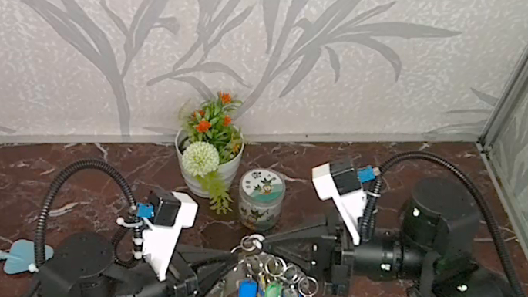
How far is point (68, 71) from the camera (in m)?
1.152
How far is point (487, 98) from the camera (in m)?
1.211
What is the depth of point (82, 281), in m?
0.539
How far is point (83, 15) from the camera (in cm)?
105.5
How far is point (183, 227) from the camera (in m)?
0.606
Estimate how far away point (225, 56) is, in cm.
113.2
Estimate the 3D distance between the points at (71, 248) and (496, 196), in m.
0.959
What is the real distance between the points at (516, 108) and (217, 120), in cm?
63.6
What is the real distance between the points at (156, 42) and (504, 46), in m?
0.685
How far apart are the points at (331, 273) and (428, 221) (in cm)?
11.7
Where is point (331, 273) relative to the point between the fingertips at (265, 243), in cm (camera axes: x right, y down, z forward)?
6.7, 2.8, -5.5
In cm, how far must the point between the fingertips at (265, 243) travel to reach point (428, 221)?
18.9
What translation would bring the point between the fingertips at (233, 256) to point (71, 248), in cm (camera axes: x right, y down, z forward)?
-16.7, -2.2, -12.7
